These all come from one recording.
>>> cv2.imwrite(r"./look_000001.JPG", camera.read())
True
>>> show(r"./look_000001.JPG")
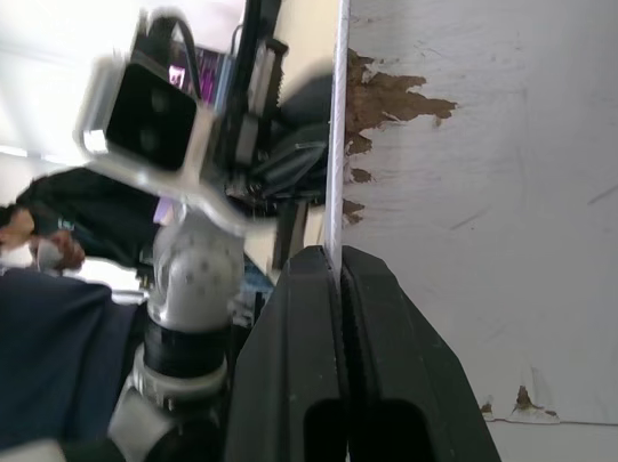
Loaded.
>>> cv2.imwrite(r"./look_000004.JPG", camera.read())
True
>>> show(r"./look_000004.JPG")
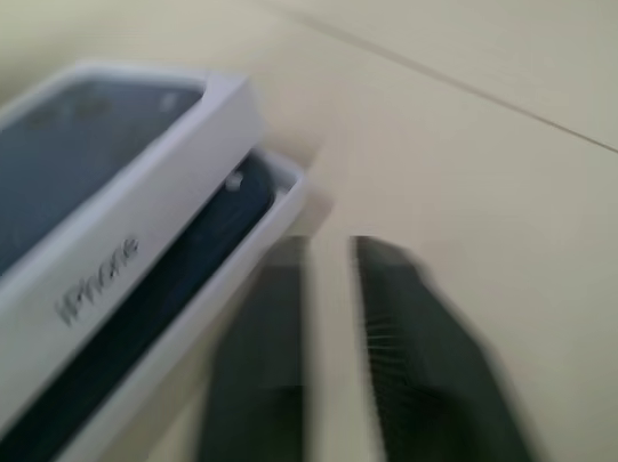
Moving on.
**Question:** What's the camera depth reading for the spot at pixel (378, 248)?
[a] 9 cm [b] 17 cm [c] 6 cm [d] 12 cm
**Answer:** [a] 9 cm

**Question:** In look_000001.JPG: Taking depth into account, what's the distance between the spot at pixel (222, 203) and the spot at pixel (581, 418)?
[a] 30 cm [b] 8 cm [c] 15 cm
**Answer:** [c] 15 cm

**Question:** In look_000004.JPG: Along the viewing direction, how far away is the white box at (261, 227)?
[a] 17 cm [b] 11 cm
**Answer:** [a] 17 cm

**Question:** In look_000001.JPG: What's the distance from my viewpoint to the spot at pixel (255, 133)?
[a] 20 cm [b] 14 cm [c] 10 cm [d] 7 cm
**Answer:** [a] 20 cm

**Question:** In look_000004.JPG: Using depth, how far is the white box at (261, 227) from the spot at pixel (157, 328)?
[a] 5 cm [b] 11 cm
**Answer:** [a] 5 cm

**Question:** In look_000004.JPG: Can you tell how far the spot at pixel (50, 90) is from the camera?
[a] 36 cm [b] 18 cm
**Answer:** [b] 18 cm

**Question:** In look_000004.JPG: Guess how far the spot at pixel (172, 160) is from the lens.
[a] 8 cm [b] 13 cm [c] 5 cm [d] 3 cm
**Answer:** [b] 13 cm

